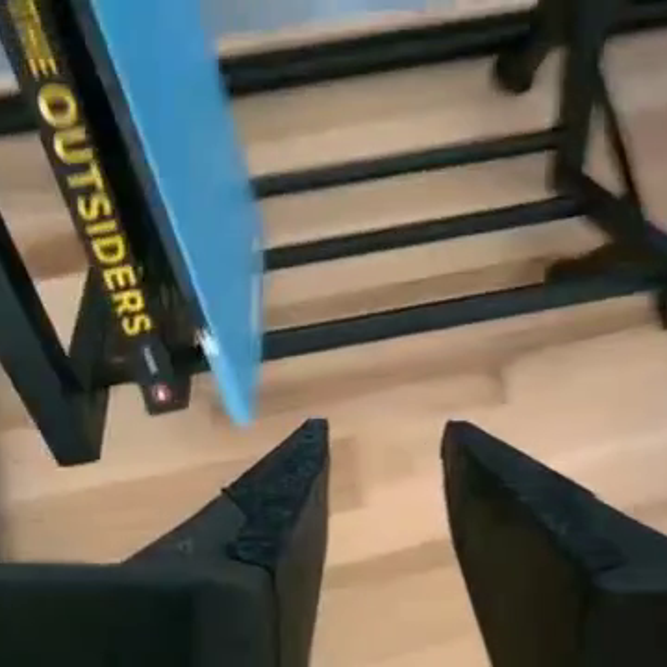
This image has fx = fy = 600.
- how far ahead of the gripper tips is the blue book seen at (160,176) along its axis
Tell me briefly.
- Around 9.0 centimetres forward.
- Are you pointing at the blue book seen at (160,176) closely enough that the miss is under 3.3 centimetres? Answer yes or no.
- No.
